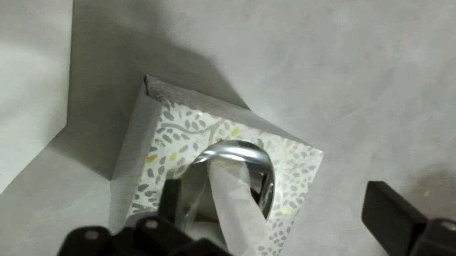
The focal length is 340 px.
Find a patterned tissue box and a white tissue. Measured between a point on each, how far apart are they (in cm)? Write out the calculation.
Patterned tissue box: at (182, 120), depth ≈ 18.8 cm
White tissue: at (243, 222), depth ≈ 16.9 cm
Offset in the image plane ≈ 6.2 cm
Depth offset = 18.8 - 16.9 = 1.9 cm
Straight-line distance = √(offset in the image plane² + depth offset²) = √(6.2² + 1.9²) = 6.5 cm
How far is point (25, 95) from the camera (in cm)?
27.3
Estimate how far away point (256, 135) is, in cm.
20.2
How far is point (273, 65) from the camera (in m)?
0.33
